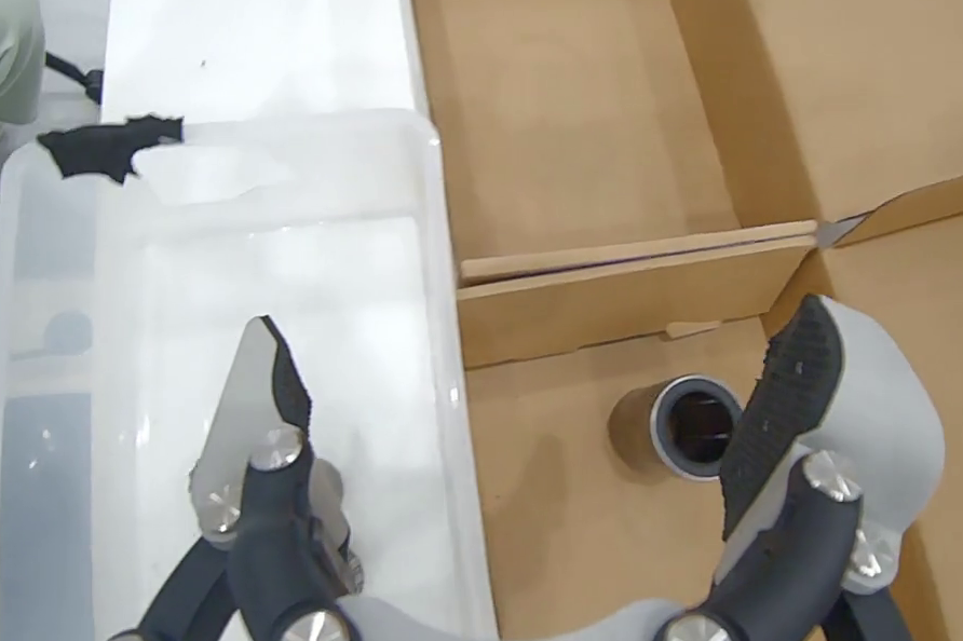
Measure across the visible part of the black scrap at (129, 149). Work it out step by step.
Real size ≈ 6.0 cm
Endpoints: (54, 162), (180, 141)
Size in pixels = √((180 − 54)² + (162 − 141)²) = 128 px
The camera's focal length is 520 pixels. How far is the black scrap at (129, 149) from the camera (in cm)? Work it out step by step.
Distance from the camera = focal length × real size / size in pixels = 520 × 6.0 / 128 = 24.4 cm
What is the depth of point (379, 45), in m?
0.37
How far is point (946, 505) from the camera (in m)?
0.24
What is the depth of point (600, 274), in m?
0.26
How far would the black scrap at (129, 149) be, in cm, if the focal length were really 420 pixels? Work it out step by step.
Distance from the camera = focal length × real size / size in pixels = 420 × 6.0 / 128 = 19.7 cm
